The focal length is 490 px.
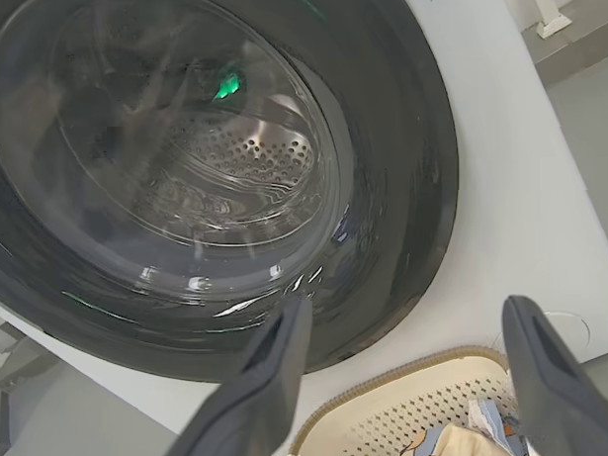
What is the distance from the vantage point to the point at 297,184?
1.524ft

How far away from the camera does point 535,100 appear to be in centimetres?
34.0

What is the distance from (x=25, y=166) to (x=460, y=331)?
42.9 centimetres

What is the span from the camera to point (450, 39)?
327 mm

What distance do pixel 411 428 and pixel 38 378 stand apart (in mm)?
1455

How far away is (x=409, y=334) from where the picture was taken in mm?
504

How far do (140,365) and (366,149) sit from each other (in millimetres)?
330

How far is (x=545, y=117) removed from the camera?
0.35m

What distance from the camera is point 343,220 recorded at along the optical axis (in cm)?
43.2

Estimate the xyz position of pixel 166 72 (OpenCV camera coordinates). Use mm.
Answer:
(-108, -125, 415)

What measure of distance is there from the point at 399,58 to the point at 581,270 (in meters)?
0.27

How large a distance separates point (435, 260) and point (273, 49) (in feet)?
0.67

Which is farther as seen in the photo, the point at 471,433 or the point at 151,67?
the point at 471,433

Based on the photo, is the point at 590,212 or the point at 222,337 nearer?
the point at 590,212

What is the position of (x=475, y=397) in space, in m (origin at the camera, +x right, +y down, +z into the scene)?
(0.185, 0.185, 0.510)

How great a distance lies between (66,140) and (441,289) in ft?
1.19

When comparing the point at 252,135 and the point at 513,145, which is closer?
the point at 513,145

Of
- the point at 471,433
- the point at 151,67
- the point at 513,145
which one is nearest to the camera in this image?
the point at 513,145

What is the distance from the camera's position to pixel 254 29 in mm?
354

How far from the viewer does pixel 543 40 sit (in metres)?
1.04

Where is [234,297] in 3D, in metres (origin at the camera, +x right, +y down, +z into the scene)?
(-0.066, 0.067, 0.498)

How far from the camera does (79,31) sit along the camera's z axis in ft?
1.27

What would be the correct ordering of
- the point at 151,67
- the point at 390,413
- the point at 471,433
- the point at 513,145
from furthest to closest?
the point at 390,413 → the point at 471,433 → the point at 151,67 → the point at 513,145
